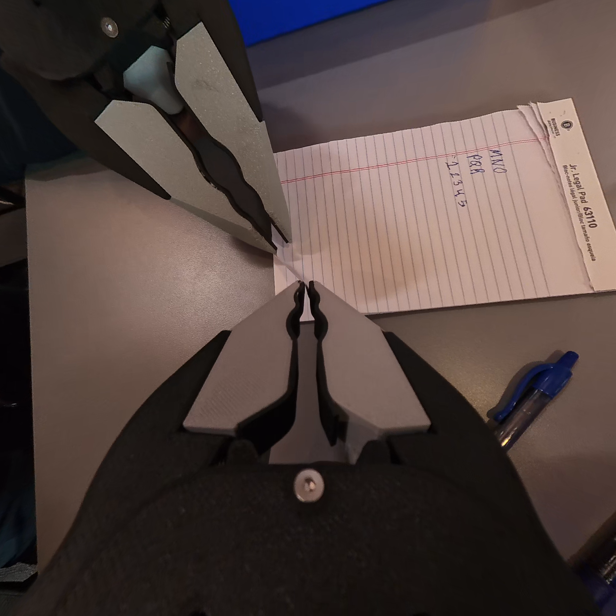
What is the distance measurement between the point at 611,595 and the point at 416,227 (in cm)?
20.4

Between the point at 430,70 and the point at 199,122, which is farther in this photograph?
the point at 430,70

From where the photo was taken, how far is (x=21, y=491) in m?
0.266

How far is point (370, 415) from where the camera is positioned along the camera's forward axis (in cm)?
6.7

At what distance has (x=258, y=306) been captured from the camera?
17.9 cm

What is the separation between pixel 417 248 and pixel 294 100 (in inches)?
6.11

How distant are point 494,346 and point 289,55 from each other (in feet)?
0.890

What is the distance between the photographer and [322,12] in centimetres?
20.7

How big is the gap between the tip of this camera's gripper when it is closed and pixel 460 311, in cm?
9.6

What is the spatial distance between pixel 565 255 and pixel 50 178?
40.0 cm

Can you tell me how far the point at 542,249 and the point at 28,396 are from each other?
0.464 metres

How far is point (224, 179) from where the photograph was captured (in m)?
0.202

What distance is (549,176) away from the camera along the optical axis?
16.4cm

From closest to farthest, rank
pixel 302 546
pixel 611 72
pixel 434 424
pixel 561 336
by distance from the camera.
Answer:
pixel 302 546, pixel 434 424, pixel 561 336, pixel 611 72

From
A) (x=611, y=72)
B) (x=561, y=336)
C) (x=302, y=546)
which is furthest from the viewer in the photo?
(x=611, y=72)

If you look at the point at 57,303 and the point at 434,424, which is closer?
the point at 434,424

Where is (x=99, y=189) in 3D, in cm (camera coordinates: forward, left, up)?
(22.0, 17.7, 10.1)

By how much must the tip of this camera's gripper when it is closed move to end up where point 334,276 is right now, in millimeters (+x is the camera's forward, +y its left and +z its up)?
(21, -18, 7)

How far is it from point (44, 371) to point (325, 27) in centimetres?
35.3

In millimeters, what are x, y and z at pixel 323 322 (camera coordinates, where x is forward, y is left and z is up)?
(102, -6, -6)

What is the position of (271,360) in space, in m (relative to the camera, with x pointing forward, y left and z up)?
(0.083, 0.012, -0.017)

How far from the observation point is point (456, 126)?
0.180 m

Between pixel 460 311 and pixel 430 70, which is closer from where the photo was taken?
pixel 460 311

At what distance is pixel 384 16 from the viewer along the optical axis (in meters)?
0.207

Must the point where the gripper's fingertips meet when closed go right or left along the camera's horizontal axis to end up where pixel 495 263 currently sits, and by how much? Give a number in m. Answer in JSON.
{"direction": "right", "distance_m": 0.116}

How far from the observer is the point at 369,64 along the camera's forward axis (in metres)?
0.201

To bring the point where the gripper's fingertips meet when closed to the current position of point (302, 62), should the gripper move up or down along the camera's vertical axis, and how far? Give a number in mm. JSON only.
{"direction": "up", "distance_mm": 187}
